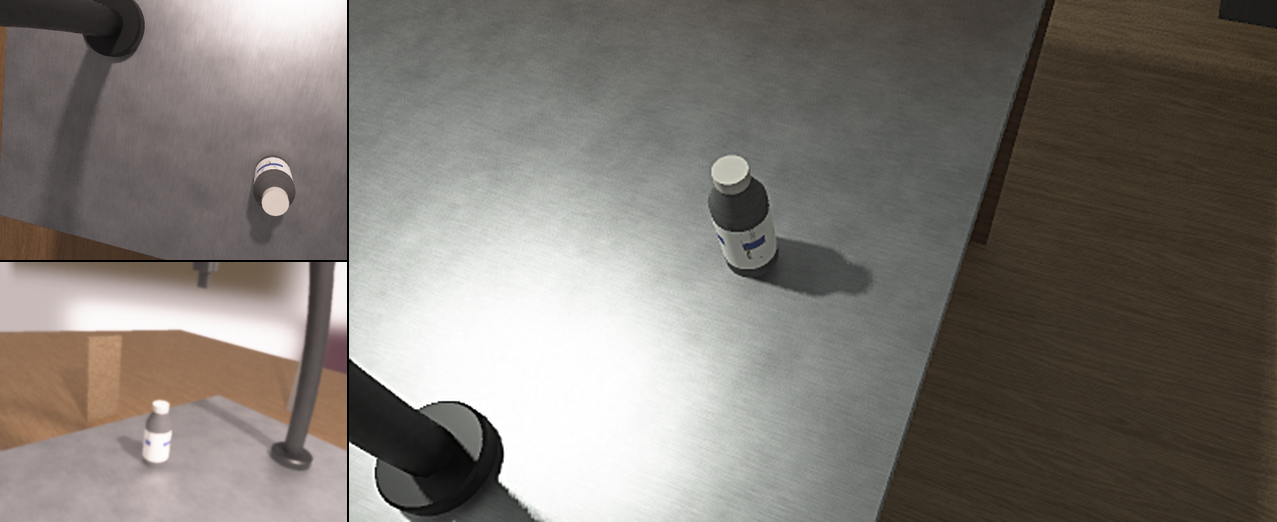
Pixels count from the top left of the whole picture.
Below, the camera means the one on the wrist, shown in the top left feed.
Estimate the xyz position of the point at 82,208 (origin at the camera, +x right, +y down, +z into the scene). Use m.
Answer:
(-0.150, 0.132, 0.585)

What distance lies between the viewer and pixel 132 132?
54.1cm

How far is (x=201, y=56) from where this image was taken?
496 mm

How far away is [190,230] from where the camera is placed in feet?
1.785

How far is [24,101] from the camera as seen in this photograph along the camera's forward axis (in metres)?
0.577

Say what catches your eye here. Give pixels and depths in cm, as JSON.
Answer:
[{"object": "bottle", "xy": [273, 185], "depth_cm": 39.1}]

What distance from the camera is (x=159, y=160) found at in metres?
0.537

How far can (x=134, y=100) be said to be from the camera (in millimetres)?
531

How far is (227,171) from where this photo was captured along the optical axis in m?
0.513

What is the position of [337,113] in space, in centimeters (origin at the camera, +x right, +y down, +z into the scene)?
(22.6, -2.3, 46.1)

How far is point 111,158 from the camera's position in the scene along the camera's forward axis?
557mm

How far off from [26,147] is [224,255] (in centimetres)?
36.7
